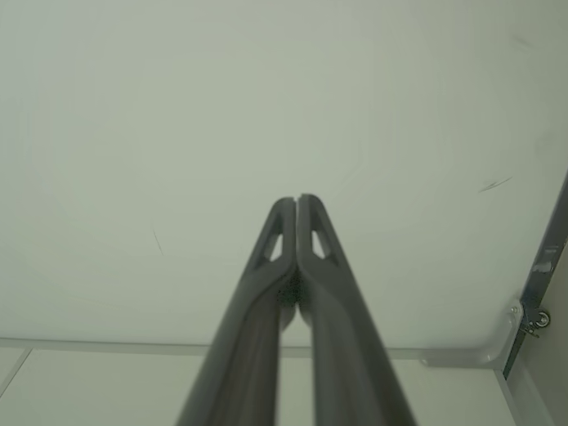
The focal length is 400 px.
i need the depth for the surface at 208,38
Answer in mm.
About 639 mm
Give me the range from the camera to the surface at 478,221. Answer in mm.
About 834 mm
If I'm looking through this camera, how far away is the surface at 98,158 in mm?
About 765 mm
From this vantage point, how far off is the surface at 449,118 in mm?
About 711 mm
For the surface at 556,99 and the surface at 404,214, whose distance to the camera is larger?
The surface at 404,214
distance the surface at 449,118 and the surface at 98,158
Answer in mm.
About 657 mm
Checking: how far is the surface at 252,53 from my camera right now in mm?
About 653 mm
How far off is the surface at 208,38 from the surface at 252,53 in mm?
About 75 mm
